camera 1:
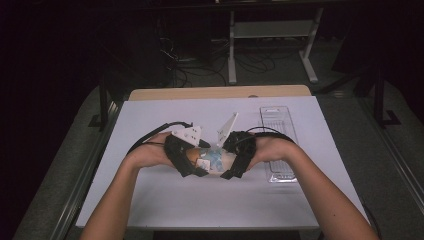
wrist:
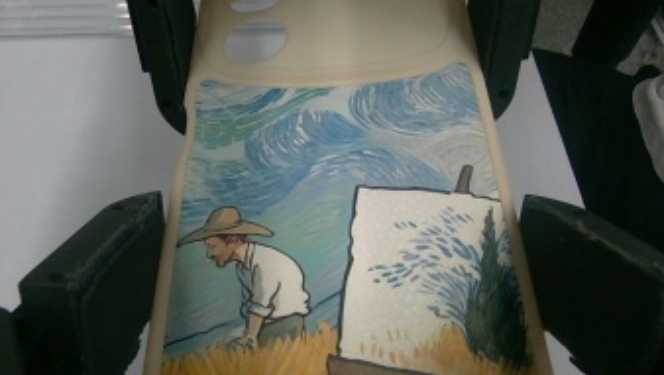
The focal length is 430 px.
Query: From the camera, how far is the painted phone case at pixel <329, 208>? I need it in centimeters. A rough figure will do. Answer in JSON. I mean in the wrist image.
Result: {"result_cm": 8}
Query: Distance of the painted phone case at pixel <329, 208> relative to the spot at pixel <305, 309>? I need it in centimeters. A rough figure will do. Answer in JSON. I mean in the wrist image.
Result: {"result_cm": 2}
